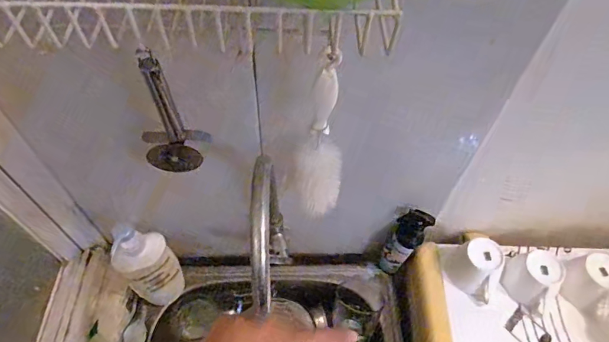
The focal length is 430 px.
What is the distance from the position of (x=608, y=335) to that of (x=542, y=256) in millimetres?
163

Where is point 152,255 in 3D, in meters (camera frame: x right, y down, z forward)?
(-0.229, 0.126, 0.641)

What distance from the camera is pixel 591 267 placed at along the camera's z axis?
676 mm

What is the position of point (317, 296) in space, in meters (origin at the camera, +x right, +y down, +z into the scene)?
(0.025, 0.234, 0.794)

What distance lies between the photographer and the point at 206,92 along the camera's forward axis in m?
0.719

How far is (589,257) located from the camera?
0.683 meters

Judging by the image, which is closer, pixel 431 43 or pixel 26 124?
pixel 26 124

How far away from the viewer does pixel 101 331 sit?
693mm

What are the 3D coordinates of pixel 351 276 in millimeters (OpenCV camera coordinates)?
(88, 199, 799)

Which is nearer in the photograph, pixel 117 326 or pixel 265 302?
pixel 265 302

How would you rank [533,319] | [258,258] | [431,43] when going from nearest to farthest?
1. [258,258]
2. [533,319]
3. [431,43]

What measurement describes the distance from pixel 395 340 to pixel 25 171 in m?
0.631

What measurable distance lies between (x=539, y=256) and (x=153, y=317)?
662 mm

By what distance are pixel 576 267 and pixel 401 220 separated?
283 millimetres

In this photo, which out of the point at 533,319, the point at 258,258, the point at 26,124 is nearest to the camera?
the point at 258,258

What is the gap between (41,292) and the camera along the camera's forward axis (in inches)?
24.91

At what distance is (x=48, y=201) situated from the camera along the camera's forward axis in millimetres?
618

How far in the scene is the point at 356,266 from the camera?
0.816 m

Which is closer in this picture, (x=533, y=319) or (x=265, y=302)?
(x=265, y=302)

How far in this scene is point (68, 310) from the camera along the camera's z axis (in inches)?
26.43

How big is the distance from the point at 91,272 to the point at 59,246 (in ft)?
0.280

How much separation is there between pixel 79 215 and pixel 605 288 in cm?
83.3

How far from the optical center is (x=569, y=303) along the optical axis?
68.5 centimetres
